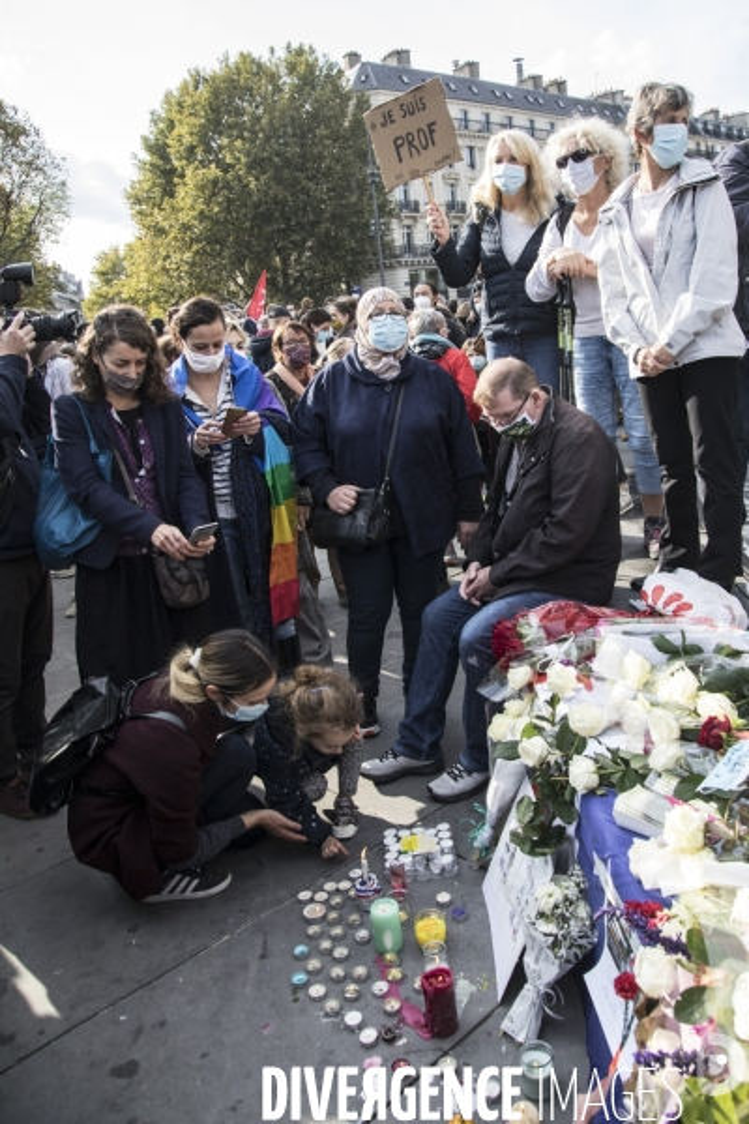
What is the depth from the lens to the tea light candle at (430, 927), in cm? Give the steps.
Edge pixels: (423, 910), (423, 949)
True size across the line of sight ≈ 11.3 cm
Apparent size = 949 - 910 = 39 px
Focal length ≈ 850 px
Distance = focal length * true size / apparent size = 850 * 11.3 / 39 = 246.3 cm
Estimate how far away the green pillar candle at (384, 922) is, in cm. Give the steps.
Edge pixels: (382, 897), (389, 953)
True size across the line of sight ≈ 16.5 cm
Apparent size = sqrt((389 - 382)^2 + (953 - 897)^2) = 56 px
Distance = focal length * true size / apparent size = 850 * 16.5 / 56 = 250.4 cm
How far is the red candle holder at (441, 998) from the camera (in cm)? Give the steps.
Edge pixels: (436, 966), (445, 1038)
True size across the line of sight ≈ 18.4 cm
Apparent size = sqrt((445 - 436)^2 + (1038 - 966)^2) = 73 px
Distance = focal length * true size / apparent size = 850 * 18.4 / 73 = 214.2 cm
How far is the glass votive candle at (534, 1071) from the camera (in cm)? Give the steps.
Edge pixels: (536, 1041), (538, 1102)
True size across the line of sight ≈ 14.3 cm
Apparent size = sqrt((538 - 536)^2 + (1102 - 1041)^2) = 61 px
Distance = focal length * true size / apparent size = 850 * 14.3 / 61 = 199.3 cm
